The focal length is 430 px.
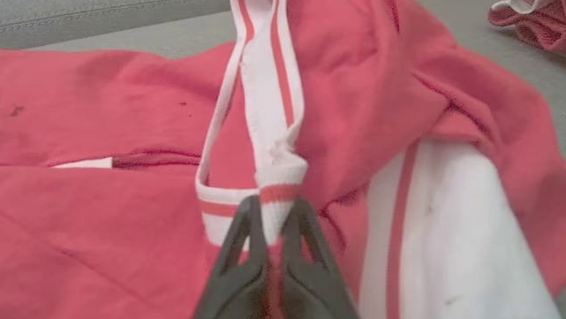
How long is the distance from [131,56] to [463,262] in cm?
18.0

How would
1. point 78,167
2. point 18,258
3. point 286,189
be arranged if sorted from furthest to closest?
point 78,167
point 18,258
point 286,189

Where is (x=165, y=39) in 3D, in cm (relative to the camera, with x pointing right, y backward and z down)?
(-8.0, -29.4, -8.2)

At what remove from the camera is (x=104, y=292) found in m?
0.120

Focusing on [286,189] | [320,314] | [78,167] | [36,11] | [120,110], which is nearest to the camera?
[320,314]

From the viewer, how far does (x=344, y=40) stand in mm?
148

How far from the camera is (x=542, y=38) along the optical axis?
323 mm

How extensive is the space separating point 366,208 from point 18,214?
0.104 metres

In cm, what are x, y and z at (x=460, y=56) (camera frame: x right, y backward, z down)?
(6.0, -14.8, -3.5)

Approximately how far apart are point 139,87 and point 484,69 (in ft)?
0.480

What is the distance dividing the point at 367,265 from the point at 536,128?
2.96 inches

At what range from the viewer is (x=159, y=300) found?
122 mm

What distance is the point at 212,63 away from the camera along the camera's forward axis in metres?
0.209

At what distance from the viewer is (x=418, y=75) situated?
0.145 metres

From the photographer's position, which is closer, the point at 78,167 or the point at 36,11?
the point at 78,167

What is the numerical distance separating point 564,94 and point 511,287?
22.4cm

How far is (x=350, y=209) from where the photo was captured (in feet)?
0.385

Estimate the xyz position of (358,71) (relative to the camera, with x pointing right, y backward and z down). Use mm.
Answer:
(24, -140, -28)

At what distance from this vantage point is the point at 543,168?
5.33 inches

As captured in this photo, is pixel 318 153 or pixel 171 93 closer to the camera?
pixel 318 153

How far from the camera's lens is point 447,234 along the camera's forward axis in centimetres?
12.1

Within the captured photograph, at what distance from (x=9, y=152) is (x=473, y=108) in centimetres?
16.4

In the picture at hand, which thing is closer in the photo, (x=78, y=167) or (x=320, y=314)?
(x=320, y=314)
